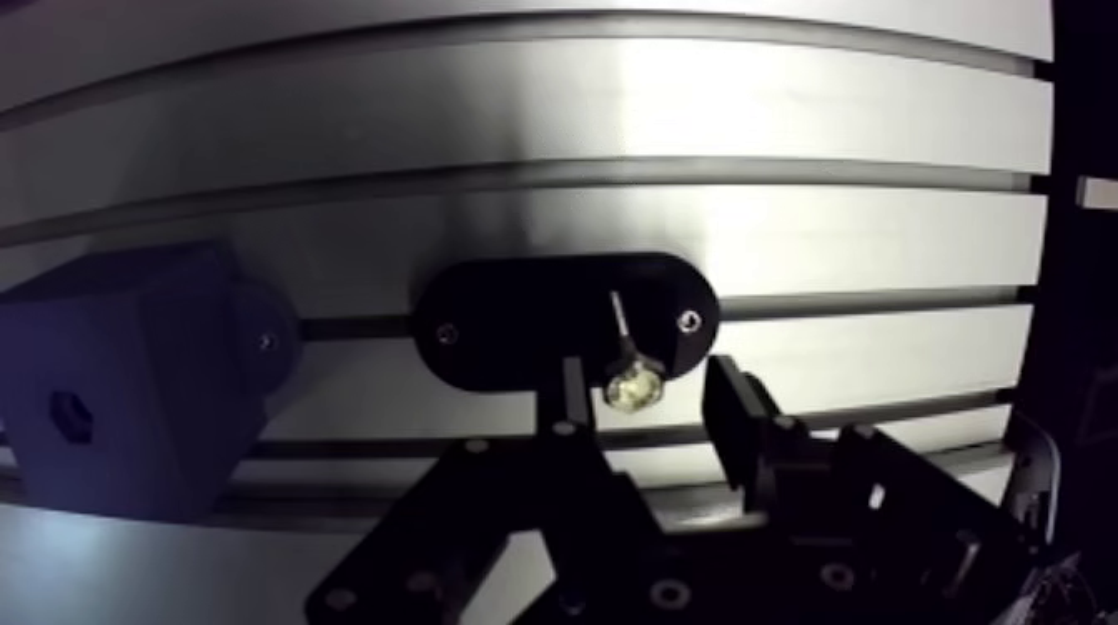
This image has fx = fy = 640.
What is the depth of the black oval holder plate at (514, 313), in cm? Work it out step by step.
Real size ≈ 10.4 cm
Edge pixels: (411, 330), (718, 313)
Size in the image = √((718 - 411)² + (330 - 313)²) = 307 px
Depth = focal length × real size / size in the image = 640 × 10.4 / 307 = 21.7 cm
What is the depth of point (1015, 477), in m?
0.246
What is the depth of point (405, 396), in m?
0.231
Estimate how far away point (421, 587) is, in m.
0.092
